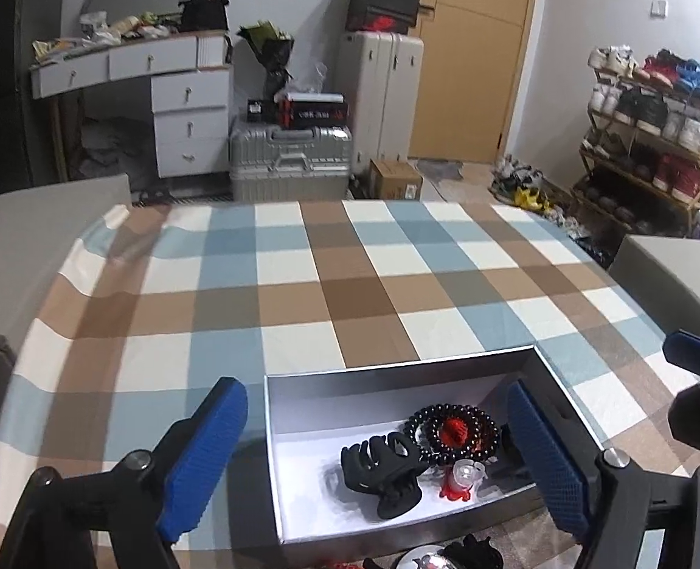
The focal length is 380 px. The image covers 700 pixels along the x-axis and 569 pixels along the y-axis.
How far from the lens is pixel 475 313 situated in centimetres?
36.7

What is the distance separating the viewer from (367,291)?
381 mm

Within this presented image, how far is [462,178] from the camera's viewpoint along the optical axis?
205.7 centimetres

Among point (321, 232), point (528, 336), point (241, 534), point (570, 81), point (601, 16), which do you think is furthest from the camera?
point (570, 81)

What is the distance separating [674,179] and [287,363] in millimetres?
1539

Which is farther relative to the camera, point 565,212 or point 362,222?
point 565,212

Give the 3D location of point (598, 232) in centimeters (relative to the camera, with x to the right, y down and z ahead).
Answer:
(114.1, -24.5, 144.1)

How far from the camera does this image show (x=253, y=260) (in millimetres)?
409

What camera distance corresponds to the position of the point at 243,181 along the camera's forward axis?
1365 mm

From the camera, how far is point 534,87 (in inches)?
78.48

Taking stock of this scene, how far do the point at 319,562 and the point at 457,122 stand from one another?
2.423 metres

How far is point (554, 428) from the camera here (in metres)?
0.081

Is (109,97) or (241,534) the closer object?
(241,534)

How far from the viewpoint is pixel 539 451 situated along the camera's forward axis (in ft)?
0.272

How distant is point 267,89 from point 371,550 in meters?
1.922

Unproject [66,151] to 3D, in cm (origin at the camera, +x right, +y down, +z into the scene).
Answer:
(-144.5, -66.3, 139.9)

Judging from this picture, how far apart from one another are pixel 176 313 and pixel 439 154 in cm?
224.7

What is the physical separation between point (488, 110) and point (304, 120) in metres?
1.447

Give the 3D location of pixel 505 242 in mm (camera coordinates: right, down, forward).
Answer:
(220, -60, 500)

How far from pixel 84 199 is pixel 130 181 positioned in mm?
1347

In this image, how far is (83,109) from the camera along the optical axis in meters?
1.483

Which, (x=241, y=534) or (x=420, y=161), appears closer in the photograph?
(x=241, y=534)

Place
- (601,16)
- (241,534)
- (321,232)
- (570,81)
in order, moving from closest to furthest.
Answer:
(241,534), (321,232), (601,16), (570,81)
